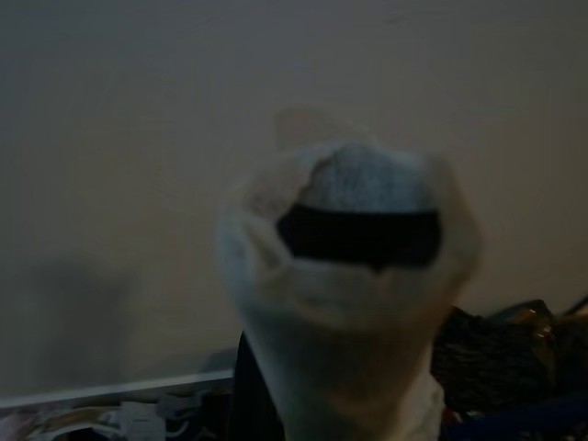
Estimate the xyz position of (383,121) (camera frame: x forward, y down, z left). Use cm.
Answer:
(34.5, -8.9, -7.7)

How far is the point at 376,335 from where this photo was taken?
0.100 m

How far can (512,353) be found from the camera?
0.630 metres

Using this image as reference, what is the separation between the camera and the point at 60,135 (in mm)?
301

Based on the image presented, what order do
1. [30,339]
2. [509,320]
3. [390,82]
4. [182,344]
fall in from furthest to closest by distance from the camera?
[509,320] → [182,344] → [30,339] → [390,82]

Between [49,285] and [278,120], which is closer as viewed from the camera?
[278,120]

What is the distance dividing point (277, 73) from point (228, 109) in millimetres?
50

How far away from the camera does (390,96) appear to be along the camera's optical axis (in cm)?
32.7

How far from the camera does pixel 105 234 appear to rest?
0.384 metres

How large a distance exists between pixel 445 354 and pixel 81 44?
1.974ft

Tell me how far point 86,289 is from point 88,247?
7.7 cm

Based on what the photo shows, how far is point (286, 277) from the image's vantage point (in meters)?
0.103

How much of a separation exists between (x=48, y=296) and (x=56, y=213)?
0.460 ft

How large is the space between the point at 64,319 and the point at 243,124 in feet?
1.180

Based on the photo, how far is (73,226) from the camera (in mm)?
370

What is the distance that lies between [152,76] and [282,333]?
0.829 ft

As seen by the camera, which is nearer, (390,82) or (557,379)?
(390,82)

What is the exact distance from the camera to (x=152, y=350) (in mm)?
569

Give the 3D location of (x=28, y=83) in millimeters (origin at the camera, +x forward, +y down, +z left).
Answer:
(269, -98, 196)

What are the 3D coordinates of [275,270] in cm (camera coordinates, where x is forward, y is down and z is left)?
(10.3, 1.4, 0.7)

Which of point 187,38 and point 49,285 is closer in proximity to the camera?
point 187,38

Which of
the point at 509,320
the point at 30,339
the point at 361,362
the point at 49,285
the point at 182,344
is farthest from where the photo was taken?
the point at 509,320

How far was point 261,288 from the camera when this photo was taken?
0.101 m
